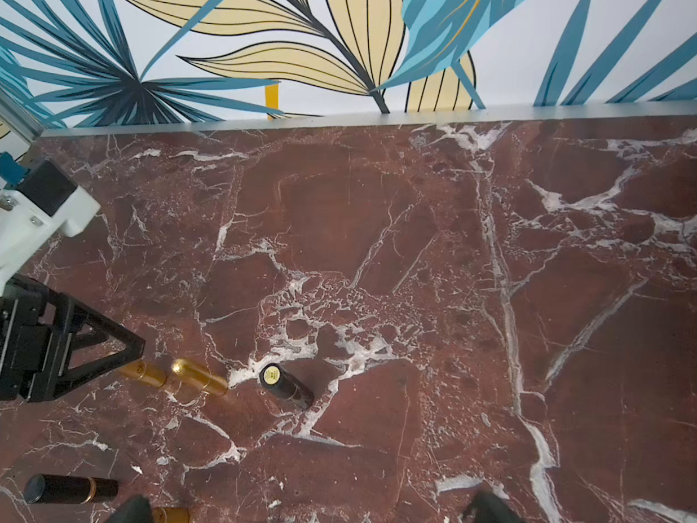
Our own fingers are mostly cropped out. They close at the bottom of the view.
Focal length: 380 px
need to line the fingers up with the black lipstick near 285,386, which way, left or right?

left

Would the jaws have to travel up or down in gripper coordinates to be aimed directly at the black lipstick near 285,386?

down

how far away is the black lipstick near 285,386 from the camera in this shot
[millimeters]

282

